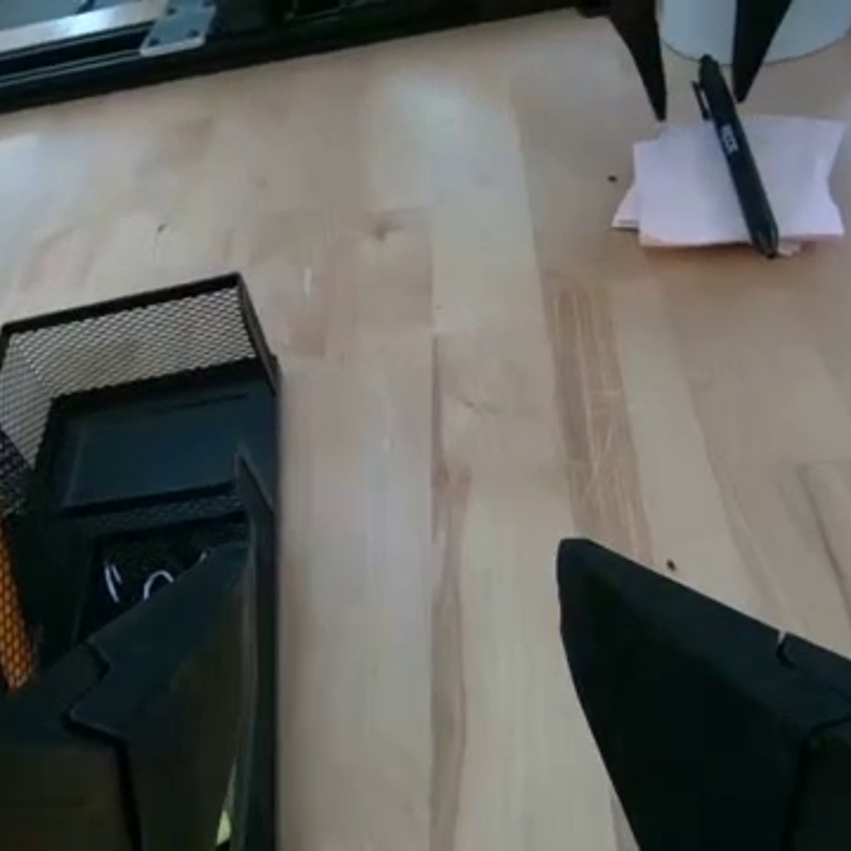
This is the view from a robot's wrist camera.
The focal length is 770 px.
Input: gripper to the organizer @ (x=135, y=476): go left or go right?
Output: Left.
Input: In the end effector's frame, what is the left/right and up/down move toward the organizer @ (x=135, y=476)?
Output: Left by 8.8cm; down by 6.5cm.
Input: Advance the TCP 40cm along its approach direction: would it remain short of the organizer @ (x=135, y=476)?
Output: Nope.
